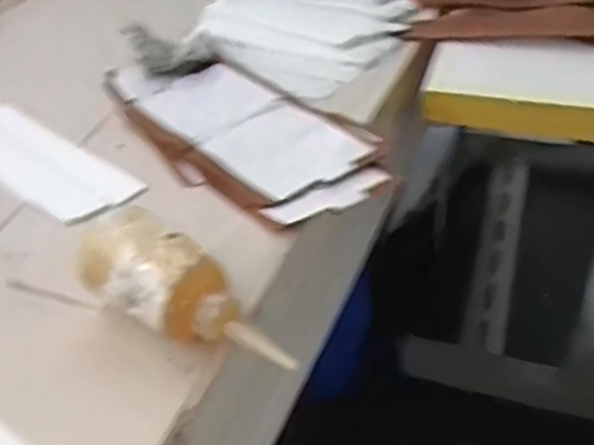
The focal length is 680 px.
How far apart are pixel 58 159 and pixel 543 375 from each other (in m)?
1.057

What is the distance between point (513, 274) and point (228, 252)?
46.62 inches

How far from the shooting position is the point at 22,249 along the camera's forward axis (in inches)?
21.70

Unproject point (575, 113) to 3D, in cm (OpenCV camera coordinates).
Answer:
(26.5, -10.4, 65.4)

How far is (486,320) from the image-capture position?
1.460m

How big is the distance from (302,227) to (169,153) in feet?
0.528

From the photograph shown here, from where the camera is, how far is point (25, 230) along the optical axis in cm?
56.3

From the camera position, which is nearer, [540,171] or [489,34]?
[489,34]

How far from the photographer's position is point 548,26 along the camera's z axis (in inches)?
29.10

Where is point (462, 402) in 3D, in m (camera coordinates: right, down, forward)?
(0.325, 0.355, 1.348)

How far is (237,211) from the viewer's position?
0.551m

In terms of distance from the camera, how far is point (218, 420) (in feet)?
1.457

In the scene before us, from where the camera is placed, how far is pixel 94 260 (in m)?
0.442

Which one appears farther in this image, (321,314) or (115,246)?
(321,314)

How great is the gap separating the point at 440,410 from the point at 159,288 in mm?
1063

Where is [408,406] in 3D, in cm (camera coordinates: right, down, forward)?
(22.4, 36.9, 137.2)

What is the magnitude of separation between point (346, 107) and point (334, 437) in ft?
2.919

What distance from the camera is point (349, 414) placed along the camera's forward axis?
1.384 meters

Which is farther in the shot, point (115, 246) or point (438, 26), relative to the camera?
point (438, 26)

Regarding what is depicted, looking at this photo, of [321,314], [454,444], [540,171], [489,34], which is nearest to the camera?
[321,314]

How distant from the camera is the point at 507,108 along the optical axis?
66.7cm

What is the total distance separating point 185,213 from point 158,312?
167 millimetres

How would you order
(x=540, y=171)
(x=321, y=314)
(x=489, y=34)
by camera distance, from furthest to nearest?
1. (x=540, y=171)
2. (x=489, y=34)
3. (x=321, y=314)
